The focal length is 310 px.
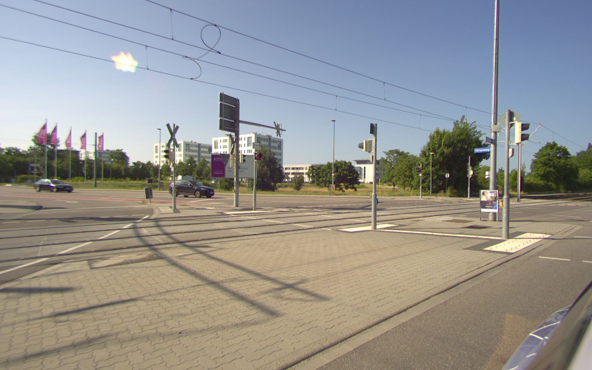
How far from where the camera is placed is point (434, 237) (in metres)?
8.63

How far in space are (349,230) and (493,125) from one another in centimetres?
806

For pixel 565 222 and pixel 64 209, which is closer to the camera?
pixel 565 222

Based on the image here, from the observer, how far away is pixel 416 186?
4189 cm

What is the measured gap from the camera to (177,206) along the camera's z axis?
59.9ft

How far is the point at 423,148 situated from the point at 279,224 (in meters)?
37.3

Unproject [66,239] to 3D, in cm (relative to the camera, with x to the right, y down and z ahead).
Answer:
(-612, 139, 817)

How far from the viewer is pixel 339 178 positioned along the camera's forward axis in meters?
60.8

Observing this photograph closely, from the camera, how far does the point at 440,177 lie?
41943 millimetres

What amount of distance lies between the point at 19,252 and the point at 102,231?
2671 mm

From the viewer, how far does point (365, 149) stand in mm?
10634

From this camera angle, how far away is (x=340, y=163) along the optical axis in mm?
55508

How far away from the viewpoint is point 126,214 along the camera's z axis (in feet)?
45.6

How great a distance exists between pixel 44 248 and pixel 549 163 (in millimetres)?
86980

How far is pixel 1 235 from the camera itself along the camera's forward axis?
847cm

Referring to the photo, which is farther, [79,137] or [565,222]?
[79,137]

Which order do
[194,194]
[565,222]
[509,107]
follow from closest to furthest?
1. [509,107]
2. [565,222]
3. [194,194]

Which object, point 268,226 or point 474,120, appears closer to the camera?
point 268,226

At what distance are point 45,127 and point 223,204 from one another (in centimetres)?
5682

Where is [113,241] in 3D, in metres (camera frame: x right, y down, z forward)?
(-4.67, 1.40, 7.84)

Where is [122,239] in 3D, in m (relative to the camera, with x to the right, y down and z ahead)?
(-4.59, 1.40, 8.10)

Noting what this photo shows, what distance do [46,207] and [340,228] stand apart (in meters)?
17.2

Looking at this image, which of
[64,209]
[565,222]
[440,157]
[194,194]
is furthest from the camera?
[440,157]
